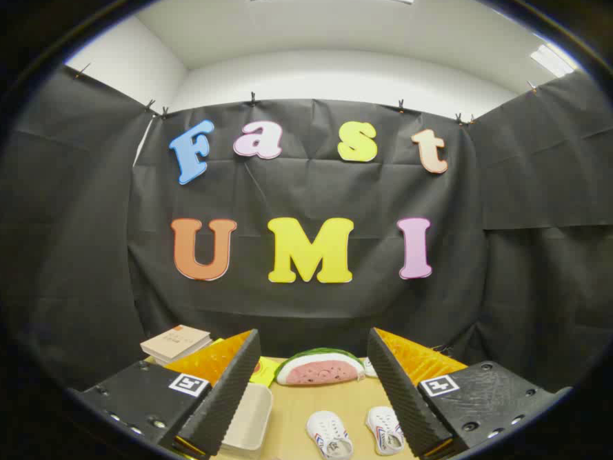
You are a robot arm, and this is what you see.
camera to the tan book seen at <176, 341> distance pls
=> 60.4 cm
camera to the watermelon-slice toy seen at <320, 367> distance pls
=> 56.0 cm
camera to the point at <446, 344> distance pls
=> 79.0 cm
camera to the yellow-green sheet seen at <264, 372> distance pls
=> 57.7 cm
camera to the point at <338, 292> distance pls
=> 86.0 cm
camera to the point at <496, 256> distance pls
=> 72.9 cm
